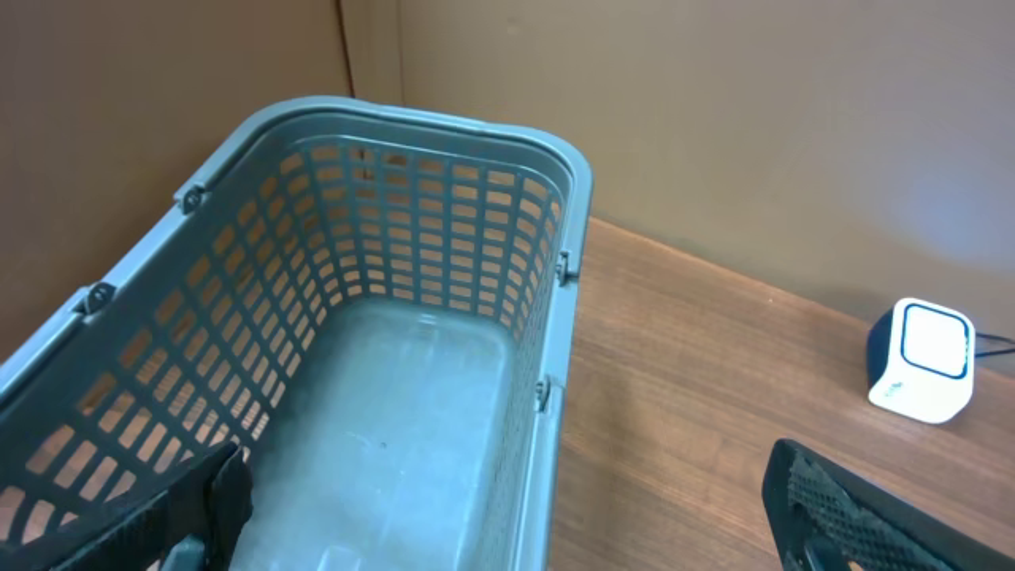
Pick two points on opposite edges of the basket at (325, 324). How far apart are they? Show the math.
Actual size ~ 30.1 cm
Edges: (52, 317), (568, 351)
Size in the image = sqrt((568 - 52)**2 + (351 - 317)**2) = 517 px
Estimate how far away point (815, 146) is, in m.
0.621
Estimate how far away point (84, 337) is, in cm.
30.3
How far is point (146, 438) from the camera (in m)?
0.362
